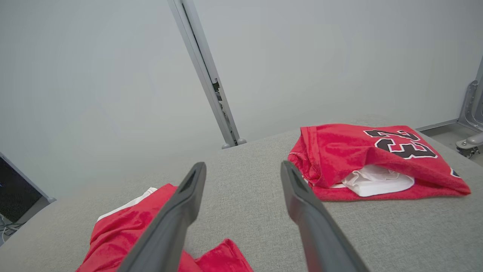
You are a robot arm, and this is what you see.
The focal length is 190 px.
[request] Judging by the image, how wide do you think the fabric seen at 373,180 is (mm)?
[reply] About 45 mm, judging by the image.
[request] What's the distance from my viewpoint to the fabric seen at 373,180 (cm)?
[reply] The camera is 25.1 cm from the fabric seen at 373,180.
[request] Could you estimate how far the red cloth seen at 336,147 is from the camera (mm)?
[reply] Approximately 305 mm.
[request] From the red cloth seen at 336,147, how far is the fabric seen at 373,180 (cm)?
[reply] I get 7.5 cm.
